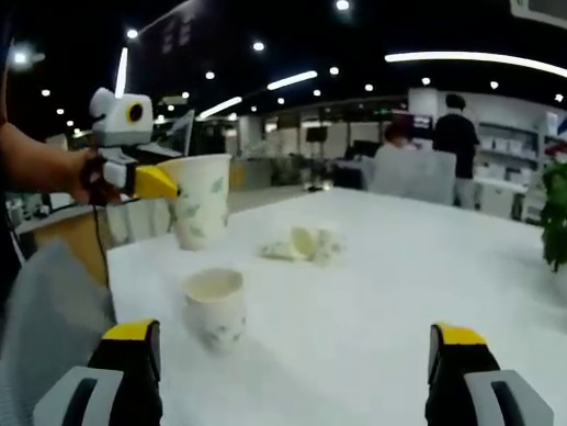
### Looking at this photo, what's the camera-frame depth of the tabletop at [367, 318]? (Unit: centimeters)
roughly 29.9 centimeters

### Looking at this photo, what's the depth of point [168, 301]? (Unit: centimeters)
roughly 35.3 centimeters

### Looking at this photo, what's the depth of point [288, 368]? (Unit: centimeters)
roughly 22.6 centimeters

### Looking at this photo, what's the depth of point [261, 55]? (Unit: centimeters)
roughly 345.4 centimeters

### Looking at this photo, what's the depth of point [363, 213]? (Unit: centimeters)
roughly 82.5 centimeters

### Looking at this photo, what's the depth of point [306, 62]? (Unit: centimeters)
roughly 376.3 centimeters

